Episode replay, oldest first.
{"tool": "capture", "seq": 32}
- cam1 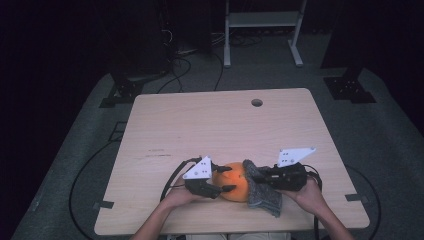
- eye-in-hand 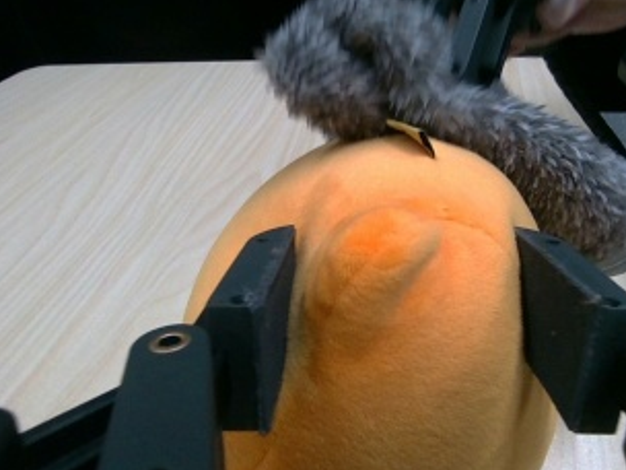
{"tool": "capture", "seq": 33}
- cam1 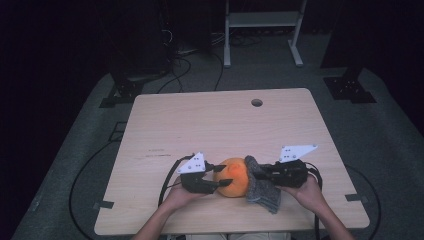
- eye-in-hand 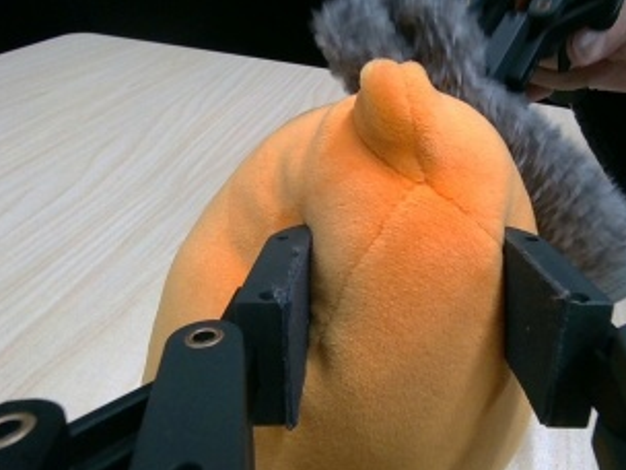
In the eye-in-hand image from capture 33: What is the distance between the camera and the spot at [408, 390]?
0.080 metres.
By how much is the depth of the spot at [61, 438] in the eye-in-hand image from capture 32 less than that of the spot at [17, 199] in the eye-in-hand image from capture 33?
0.229 metres.
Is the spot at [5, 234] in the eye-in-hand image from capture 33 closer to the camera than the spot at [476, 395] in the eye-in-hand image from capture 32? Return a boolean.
False
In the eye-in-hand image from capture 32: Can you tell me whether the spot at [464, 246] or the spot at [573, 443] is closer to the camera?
The spot at [464, 246].
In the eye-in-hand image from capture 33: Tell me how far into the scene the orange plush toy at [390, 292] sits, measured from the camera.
0.082 metres.
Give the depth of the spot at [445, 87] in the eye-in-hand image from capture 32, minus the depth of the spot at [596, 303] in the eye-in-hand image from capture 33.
0.055 metres.
